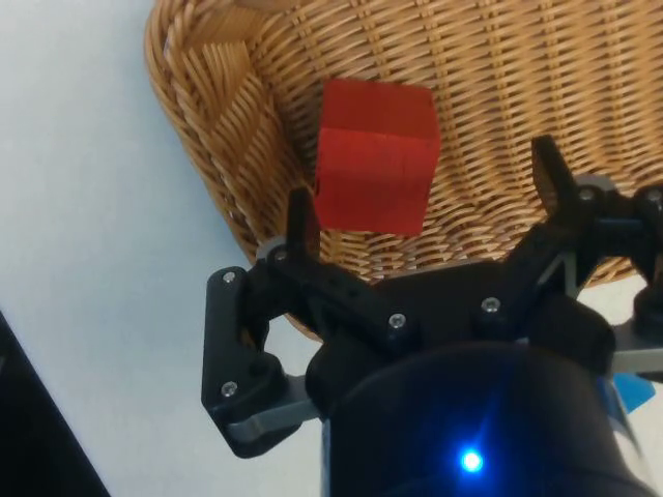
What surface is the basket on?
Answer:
The basket is on a plain white surface.
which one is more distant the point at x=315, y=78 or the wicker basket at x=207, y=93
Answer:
the point at x=315, y=78
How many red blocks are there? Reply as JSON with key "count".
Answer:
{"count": 1}
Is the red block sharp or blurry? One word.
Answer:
Sharp
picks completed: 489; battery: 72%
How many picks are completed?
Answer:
489 picks
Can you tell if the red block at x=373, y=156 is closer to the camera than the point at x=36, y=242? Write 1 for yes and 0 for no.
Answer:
1
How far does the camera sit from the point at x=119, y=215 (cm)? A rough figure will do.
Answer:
approximately 36 centimeters
